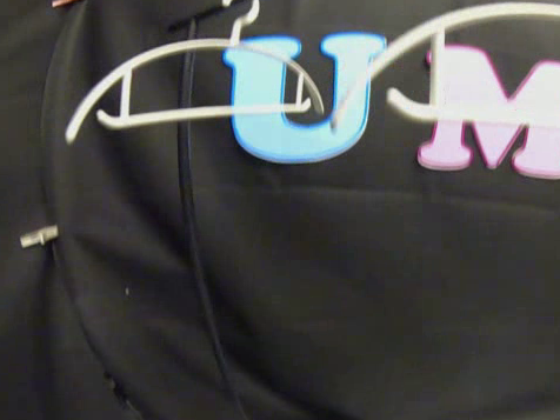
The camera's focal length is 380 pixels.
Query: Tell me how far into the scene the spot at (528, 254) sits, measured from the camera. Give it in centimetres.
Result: The camera is 68.3 cm from the spot at (528, 254).
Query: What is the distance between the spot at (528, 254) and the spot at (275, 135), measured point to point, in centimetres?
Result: I'd say 61.5 cm.
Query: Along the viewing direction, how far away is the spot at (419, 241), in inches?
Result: The camera is 28.7 in from the spot at (419, 241).
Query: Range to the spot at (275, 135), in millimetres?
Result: About 745 mm.
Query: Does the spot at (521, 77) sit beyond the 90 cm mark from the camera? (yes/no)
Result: no
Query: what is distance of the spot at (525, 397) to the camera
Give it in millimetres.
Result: That's 802 mm.
